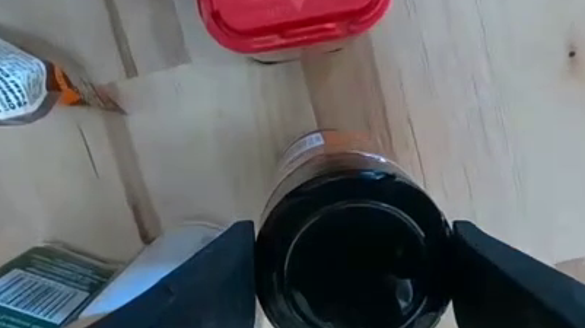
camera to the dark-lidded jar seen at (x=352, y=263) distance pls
Roughly 9.2 cm.
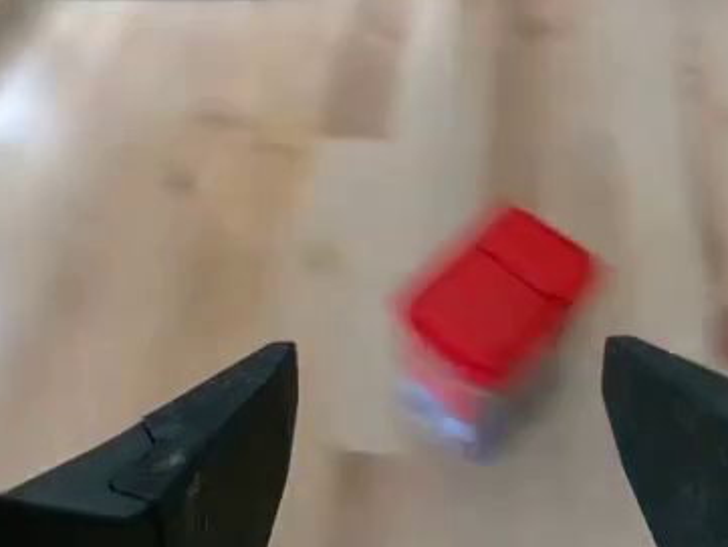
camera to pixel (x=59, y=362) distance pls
Roughly 31.6 cm.
